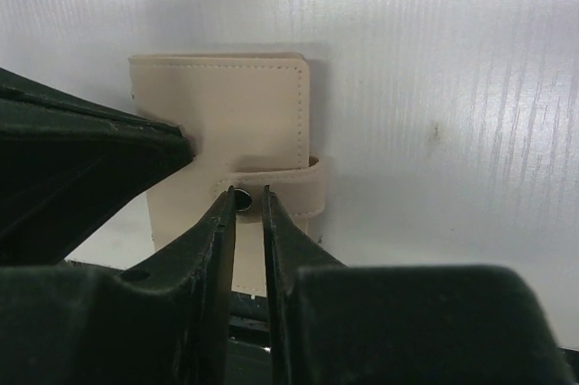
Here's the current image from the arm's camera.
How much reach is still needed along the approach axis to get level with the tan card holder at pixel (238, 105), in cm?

Moving straight along its axis, the tool tip reaches the level of the tan card holder at pixel (238, 105) after 3.0 centimeters.

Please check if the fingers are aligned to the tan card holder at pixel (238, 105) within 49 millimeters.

yes

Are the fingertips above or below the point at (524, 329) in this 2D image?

The fingertips appear above the point at (524, 329) in the 2D image.

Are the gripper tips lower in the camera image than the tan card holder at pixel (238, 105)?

Yes.

